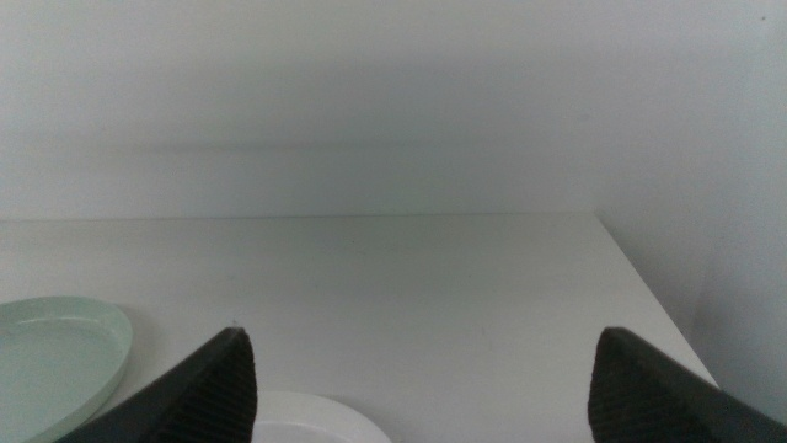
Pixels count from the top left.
Input: Does the TCP fall short of the green bowl near (51,351) after 18 centimetres along its heading?
Options: No | Yes
Output: Yes
Input: How big is the sideways gap from the hand to the green bowl near (51,351), and which way?
Options: left: 27.2 centimetres | right: 27.2 centimetres
Output: left: 27.2 centimetres
